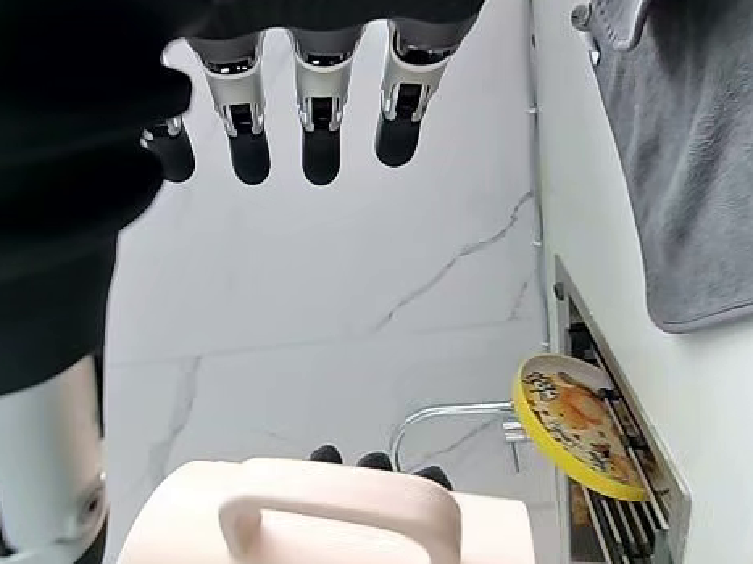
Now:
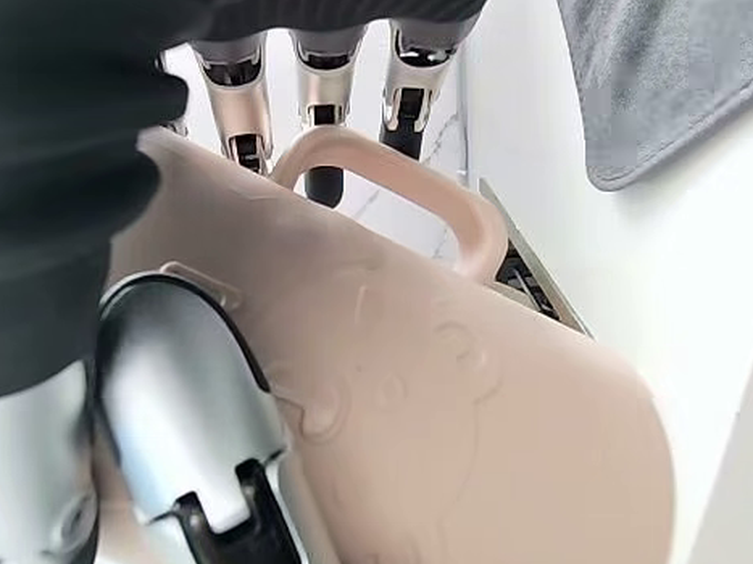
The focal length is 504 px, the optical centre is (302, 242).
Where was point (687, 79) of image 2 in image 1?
[715, 275]
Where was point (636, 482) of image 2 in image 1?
out of view
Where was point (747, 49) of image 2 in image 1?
[751, 278]
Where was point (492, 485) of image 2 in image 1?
out of view
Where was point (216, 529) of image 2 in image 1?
out of view
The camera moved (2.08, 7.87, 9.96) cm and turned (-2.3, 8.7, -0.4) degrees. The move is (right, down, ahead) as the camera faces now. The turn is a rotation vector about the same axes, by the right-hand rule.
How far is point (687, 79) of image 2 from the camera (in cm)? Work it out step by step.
Same point in image 1: (715, 275)
Lens distortion: small
Without the rotation = (715, 275) rotated by (2.3, -8.7, 0.4) degrees = (600, 255)
Disparity in y = 255 - 79 = 176 px
Pixels from centre = 255 - 242 = 13 px
Depth = (focal length × move down - pixels from centre × move ahead) / disparity = (504 × 7.87 - 13 × 9.96) / 176 = (3966.48 - 129.48) / 176 = 3837 / 176 = 21.8 cm
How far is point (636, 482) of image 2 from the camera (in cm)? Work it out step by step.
Same point in image 1: out of view, so can't triangulate
Estimated depth ≈ 11.0 cm
